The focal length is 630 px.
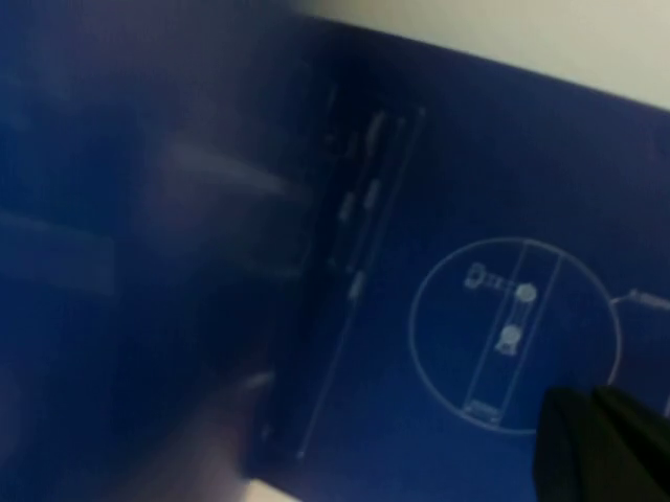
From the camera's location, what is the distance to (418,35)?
0.137 meters

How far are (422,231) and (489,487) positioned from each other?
2.10 inches

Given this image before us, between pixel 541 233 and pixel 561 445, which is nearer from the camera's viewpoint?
pixel 561 445

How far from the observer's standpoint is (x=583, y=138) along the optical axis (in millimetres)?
125

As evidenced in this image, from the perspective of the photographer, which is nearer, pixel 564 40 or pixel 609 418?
pixel 609 418

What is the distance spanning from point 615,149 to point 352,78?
0.182ft

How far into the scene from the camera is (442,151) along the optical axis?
13.3cm

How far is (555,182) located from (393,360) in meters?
0.049

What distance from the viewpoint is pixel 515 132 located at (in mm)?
129

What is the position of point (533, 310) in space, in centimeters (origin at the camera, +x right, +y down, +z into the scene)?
(4.0, 0.9, 12.6)

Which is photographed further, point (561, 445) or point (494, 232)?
point (494, 232)

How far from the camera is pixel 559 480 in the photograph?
10.3cm

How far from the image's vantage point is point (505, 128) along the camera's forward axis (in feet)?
0.425

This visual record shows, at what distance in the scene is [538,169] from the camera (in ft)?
0.417

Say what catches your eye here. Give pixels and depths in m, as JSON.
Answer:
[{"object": "white circle diagram", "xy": [513, 335], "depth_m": 0.127}]

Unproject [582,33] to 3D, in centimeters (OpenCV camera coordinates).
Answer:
(5.0, -4.6, 12.8)

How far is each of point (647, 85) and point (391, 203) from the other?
54 mm

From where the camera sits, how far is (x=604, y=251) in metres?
0.123
